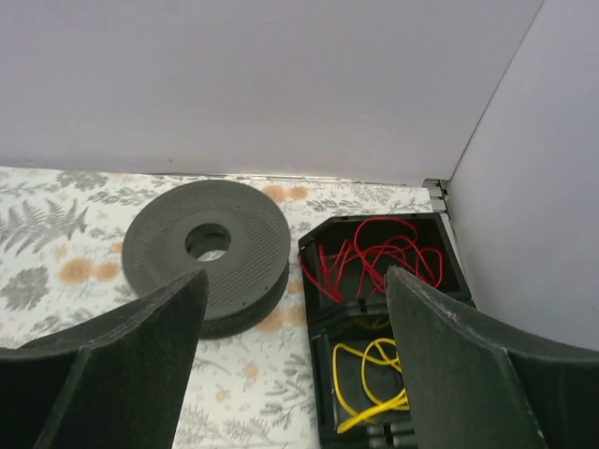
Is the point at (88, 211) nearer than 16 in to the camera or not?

No.

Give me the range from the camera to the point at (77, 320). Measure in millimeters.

444

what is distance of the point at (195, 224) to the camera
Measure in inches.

18.0

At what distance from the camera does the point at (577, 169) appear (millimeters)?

350

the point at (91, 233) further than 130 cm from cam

No.

